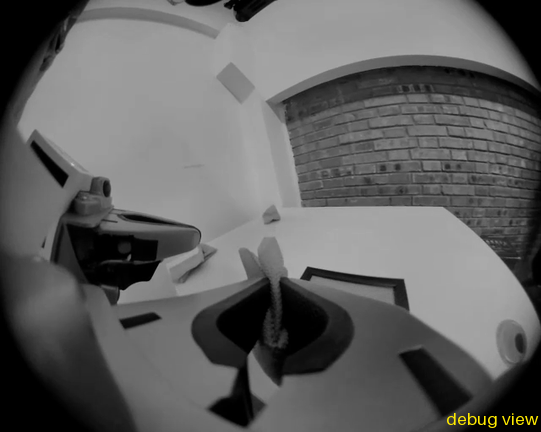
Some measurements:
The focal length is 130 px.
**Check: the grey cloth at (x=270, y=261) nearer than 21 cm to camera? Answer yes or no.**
yes

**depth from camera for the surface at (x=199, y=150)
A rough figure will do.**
48 cm

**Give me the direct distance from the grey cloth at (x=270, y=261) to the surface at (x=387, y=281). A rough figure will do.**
17 cm

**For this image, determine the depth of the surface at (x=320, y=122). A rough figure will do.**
62 cm

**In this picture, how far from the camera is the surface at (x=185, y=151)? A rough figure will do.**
44 cm

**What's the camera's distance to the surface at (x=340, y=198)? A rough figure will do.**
71 cm

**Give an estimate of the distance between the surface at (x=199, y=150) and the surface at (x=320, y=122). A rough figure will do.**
67 cm

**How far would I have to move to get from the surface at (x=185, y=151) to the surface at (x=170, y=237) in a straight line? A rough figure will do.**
53 cm

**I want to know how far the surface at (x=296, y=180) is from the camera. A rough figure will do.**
83 cm

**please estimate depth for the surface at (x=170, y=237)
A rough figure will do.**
10 cm

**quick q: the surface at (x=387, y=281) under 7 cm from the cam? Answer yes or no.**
no

